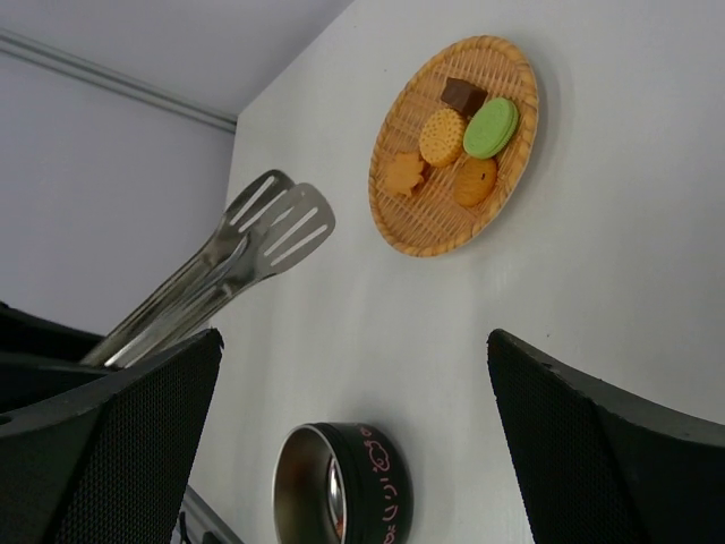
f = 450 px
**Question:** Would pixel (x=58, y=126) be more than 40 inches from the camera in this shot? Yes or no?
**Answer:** no

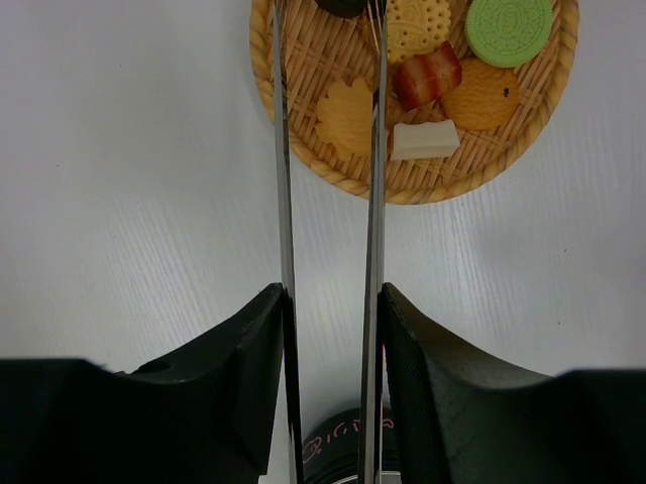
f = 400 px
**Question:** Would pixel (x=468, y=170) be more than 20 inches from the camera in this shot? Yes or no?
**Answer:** no

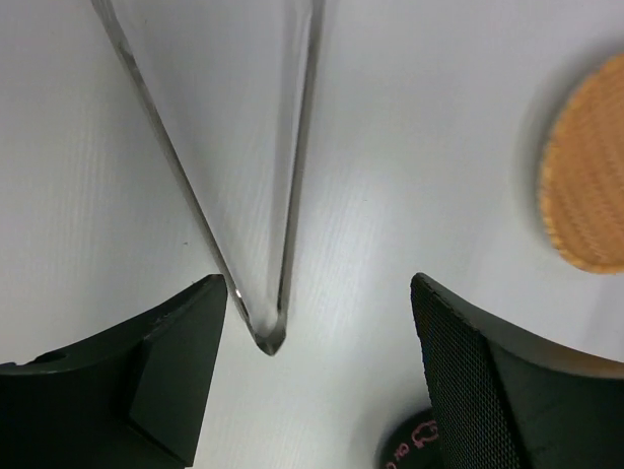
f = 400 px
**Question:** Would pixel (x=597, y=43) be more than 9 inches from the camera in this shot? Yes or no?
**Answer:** yes

